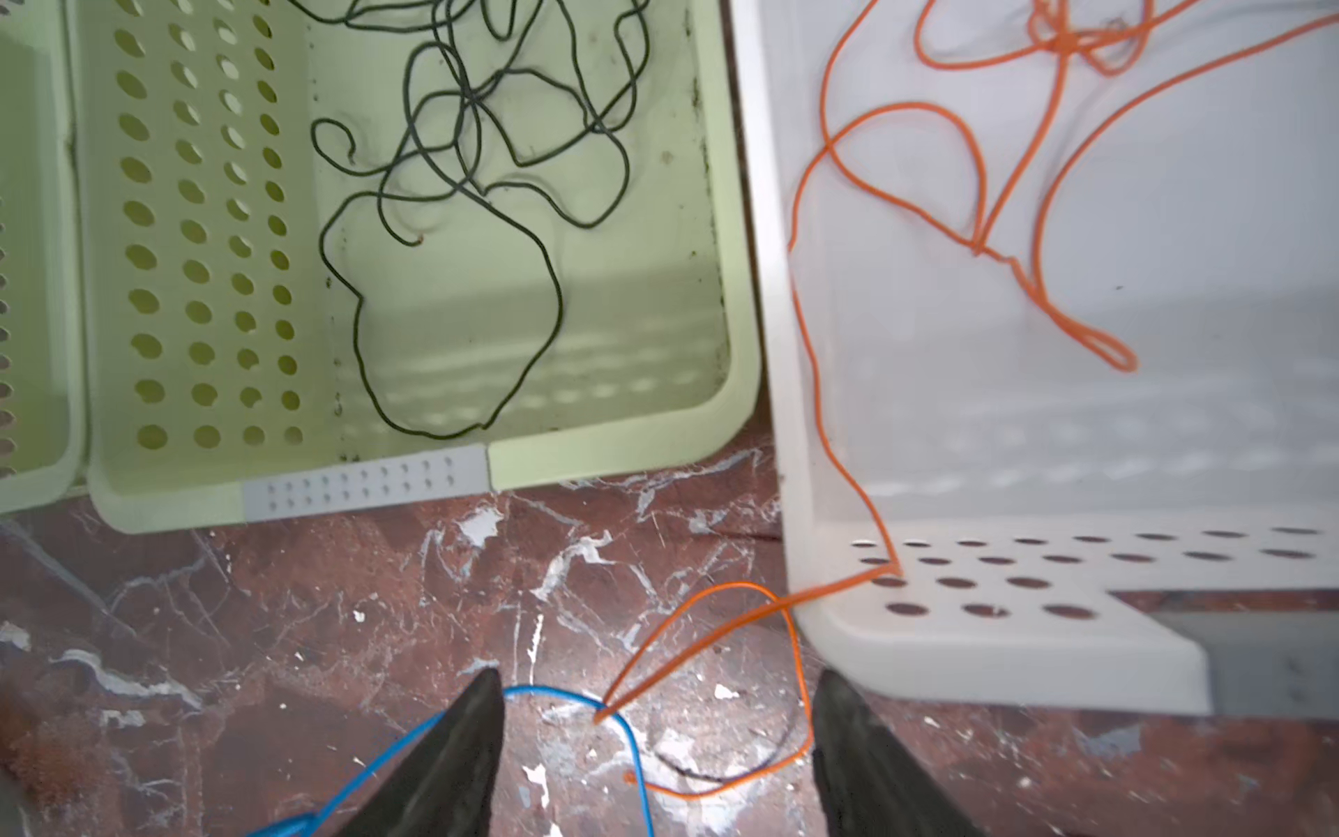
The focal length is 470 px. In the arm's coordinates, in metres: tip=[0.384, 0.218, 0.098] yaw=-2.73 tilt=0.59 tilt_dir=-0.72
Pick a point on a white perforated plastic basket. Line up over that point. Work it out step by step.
White perforated plastic basket: at (1062, 480)
Going straight down, the gripper lands at: (720, 579)
Offset right in the picture ≈ 0.110 m
Offset up in the picture ≈ 0.037 m
Picture right, in the arm's axes = (cos(yaw), sin(yaw)) = (cos(-2.73), sin(-2.73)) = (-0.916, -0.400)
Picture up, in the arm's axes = (-sin(yaw), cos(yaw)) = (0.400, -0.916)
Move = offset right · picture right + offset up · picture up = 0.110 · (-0.916, -0.400) + 0.037 · (0.400, -0.916) = (-0.086, -0.078) m
Target = tip + move = (0.384, 0.218) + (-0.086, -0.078) = (0.298, 0.140) m
Length of the move = √((-0.086)² + (-0.078)²) = 0.116 m
Lined up to begin with (within 0.02 m)? 0.116 ≥ 0.02, so no
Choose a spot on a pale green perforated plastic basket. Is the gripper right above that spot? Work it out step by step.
Pale green perforated plastic basket: at (234, 425)
Going straight down, the gripper lands at: (720, 579)
Offset right in the picture ≈ -0.183 m
Offset up in the picture ≈ 0.054 m
Picture right, in the arm's axes = (cos(yaw), sin(yaw)) = (cos(-2.73), sin(-2.73)) = (-0.916, -0.400)
Picture up, in the arm's axes = (-sin(yaw), cos(yaw)) = (0.400, -0.916)
Move = offset right · picture right + offset up · picture up = -0.183 · (-0.916, -0.400) + 0.054 · (0.400, -0.916) = (0.189, 0.024) m
Target = tip + move = (0.384, 0.218) + (0.189, 0.024) = (0.573, 0.242) m
Length of the move = √(0.189² + 0.024²) = 0.191 m
Lined up (within 0.02 m)? 0.191 ≥ 0.02, so no
